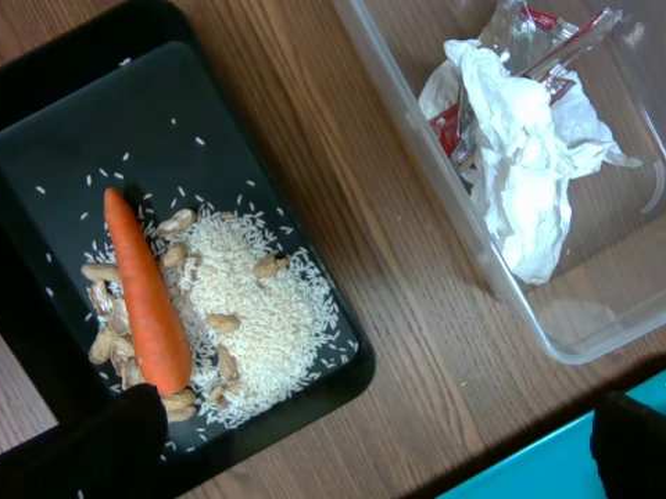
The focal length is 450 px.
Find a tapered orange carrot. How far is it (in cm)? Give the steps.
Position in the image: (144, 312)
Endpoints: (117, 190), (175, 393)
Size in pixels = √((175 - 117)² + (393 - 190)²) = 211 px
Actual size ≈ 13.5 cm
Distance = focal length · actual size / size in pixels = 450 · 13.5 / 211 = 28.8 cm
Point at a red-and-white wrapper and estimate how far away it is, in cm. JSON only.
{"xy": [544, 33], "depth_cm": 29.2}
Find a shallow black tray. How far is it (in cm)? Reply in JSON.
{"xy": [18, 153], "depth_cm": 29.1}
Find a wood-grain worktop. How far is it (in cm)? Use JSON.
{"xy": [393, 250], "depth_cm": 31.5}
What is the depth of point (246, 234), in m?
0.302
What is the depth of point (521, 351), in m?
0.327
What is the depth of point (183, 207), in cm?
30.0
